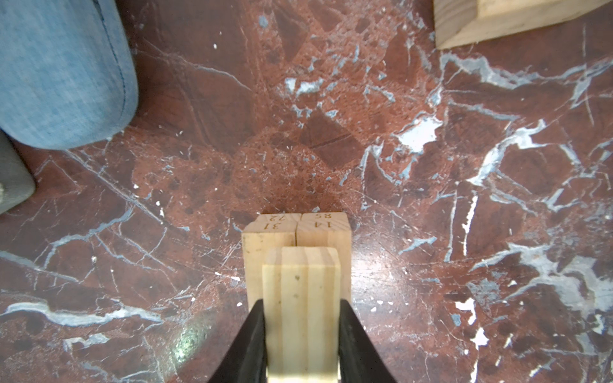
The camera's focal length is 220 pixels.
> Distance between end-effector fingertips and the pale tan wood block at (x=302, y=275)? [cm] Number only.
2.6
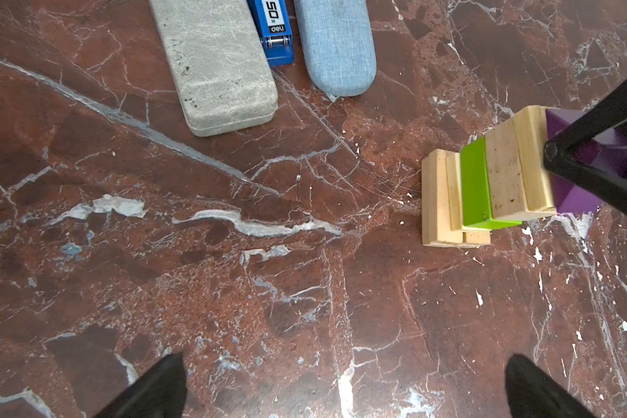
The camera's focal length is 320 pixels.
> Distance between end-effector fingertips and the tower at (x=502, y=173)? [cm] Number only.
17.2
